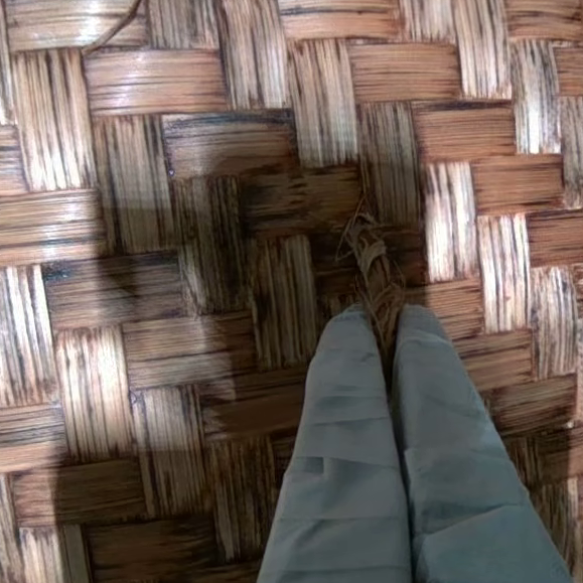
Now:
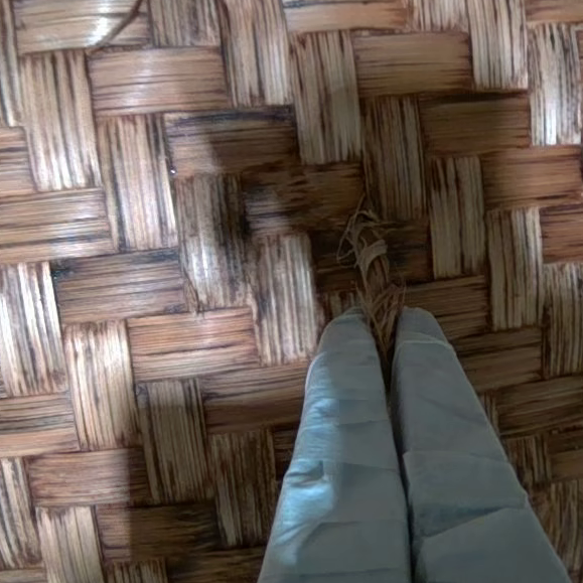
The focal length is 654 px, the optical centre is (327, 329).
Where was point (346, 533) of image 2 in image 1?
on the gripper
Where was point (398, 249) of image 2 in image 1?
moved
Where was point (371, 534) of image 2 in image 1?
on the gripper
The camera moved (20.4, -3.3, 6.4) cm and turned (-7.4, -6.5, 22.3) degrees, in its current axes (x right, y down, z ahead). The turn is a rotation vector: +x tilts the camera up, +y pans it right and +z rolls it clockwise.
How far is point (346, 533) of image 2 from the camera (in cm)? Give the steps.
In image 1: it moves with the camera, so can't triangulate
Depth ≈ 7.3 cm
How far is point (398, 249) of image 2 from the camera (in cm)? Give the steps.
In image 1: it moved, so can't triangulate
Depth ≈ 13.9 cm
